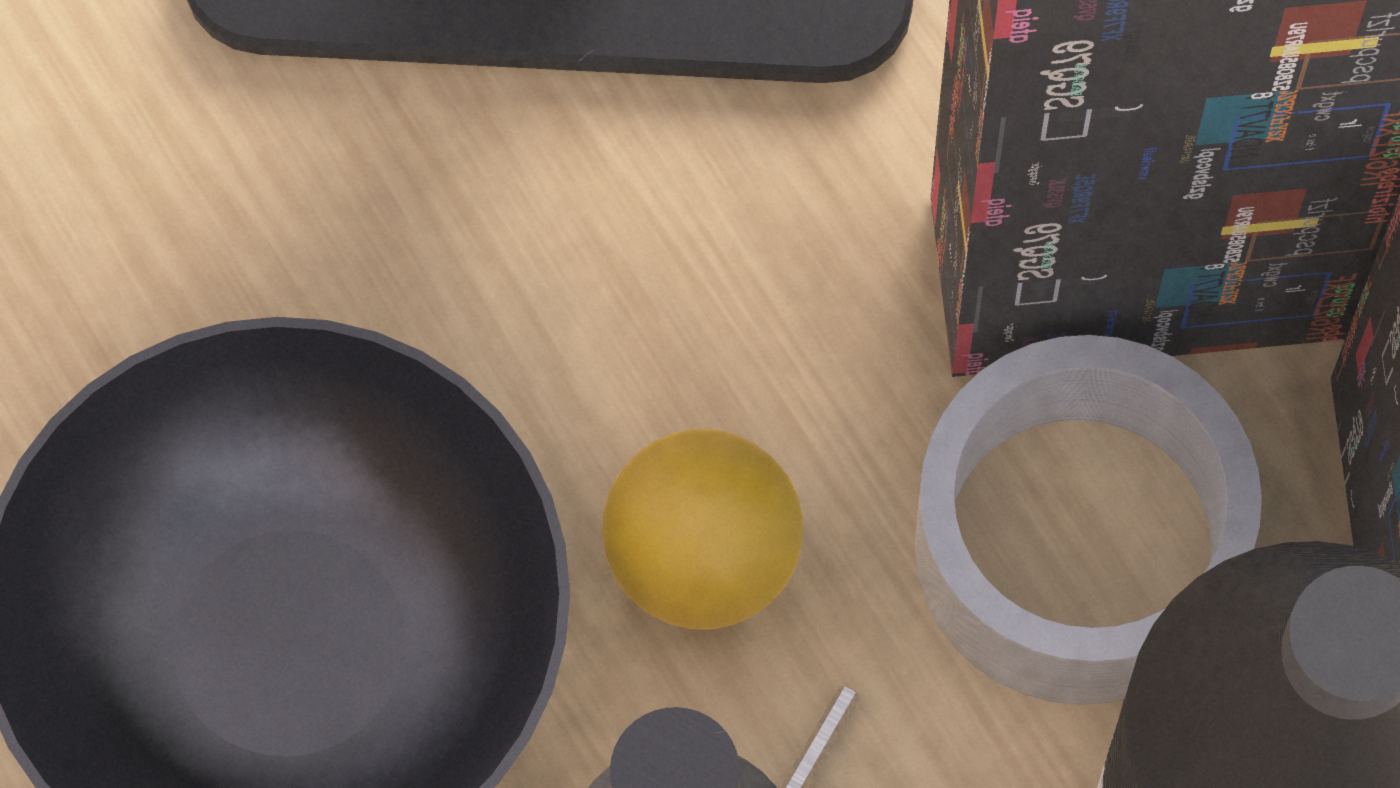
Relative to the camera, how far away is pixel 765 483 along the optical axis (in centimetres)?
123.3

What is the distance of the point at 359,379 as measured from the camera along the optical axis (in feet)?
4.141

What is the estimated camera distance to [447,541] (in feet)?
4.165

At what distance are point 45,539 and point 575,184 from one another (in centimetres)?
19.1

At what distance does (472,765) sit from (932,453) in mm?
155

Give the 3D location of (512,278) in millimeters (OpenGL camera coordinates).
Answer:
(-55, 34, -1307)

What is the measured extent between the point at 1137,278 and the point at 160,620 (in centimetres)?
29.5

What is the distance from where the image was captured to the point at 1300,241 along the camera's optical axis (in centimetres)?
121.2

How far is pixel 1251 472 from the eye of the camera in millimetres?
1234

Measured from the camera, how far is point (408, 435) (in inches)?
49.88

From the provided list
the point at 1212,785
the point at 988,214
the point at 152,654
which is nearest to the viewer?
the point at 1212,785

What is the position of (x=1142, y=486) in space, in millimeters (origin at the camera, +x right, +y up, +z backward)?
(128, -27, -1283)

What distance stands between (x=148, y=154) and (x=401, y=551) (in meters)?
0.148

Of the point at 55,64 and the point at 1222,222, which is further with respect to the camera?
the point at 55,64

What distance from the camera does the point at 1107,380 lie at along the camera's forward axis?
125.4 centimetres

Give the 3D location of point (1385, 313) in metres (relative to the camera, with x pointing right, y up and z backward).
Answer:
(0.184, 0.022, -1.188)

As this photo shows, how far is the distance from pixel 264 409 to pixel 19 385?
79mm

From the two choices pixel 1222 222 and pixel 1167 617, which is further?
pixel 1222 222

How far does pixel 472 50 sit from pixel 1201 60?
305 millimetres

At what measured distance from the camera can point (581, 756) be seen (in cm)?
126.0

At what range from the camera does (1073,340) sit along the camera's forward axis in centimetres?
124.7

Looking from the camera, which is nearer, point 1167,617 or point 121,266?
point 1167,617

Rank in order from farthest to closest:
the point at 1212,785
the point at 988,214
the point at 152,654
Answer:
the point at 152,654
the point at 988,214
the point at 1212,785
